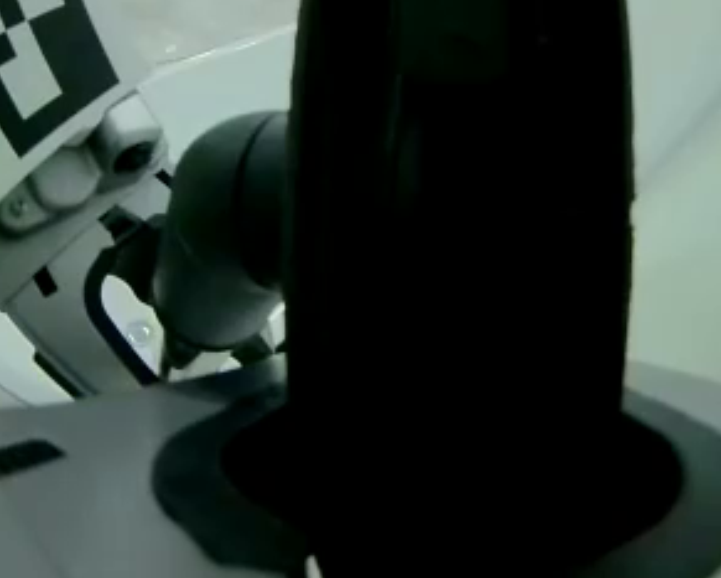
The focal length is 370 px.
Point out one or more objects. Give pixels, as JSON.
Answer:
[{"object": "floor nozzle", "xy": [454, 140]}]

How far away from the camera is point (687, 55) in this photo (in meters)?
0.239

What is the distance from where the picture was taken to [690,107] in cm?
26.4

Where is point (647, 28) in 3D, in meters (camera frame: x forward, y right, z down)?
(0.252, 0.304, -0.263)

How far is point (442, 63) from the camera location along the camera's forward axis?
58mm

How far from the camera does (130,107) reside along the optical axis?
5.11 inches

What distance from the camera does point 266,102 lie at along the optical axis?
3.126 ft

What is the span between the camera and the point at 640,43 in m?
0.267

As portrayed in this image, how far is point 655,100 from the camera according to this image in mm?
287

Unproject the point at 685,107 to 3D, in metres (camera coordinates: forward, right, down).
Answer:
(0.267, 0.344, -0.171)

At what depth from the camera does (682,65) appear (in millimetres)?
247
